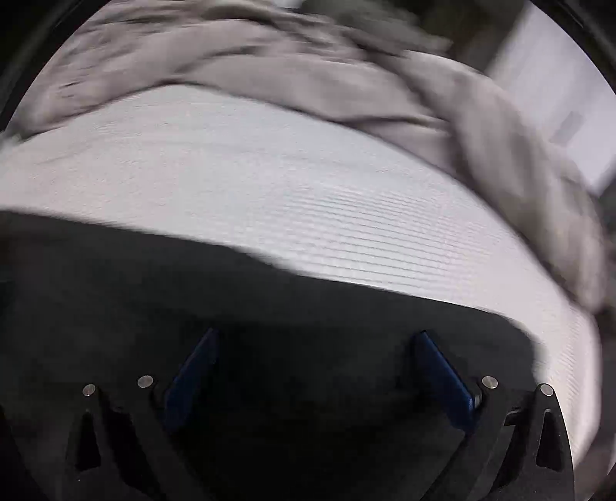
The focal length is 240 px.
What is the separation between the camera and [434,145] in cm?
32.4

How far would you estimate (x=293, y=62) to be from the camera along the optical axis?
0.977ft

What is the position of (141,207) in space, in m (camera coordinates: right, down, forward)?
(-0.134, -0.042, 0.144)

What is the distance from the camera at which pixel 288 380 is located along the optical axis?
0.104m

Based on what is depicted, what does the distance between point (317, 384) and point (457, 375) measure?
6.5 cm

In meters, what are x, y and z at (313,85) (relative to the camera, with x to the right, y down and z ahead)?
(-0.003, -0.279, 0.302)

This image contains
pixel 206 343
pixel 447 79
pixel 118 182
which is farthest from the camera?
pixel 447 79

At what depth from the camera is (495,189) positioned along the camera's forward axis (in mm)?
294

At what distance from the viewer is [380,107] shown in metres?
0.308

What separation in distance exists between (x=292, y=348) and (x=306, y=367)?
1.1cm

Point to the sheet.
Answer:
(308,192)

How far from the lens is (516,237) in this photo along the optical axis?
31.5 cm

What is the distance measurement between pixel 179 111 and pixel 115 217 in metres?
0.213

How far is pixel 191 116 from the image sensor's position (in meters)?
0.242

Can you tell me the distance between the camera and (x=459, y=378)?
7.1 cm

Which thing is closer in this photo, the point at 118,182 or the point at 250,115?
the point at 118,182

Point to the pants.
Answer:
[153,289]

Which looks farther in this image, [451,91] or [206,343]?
[451,91]

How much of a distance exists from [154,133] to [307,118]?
0.724 feet
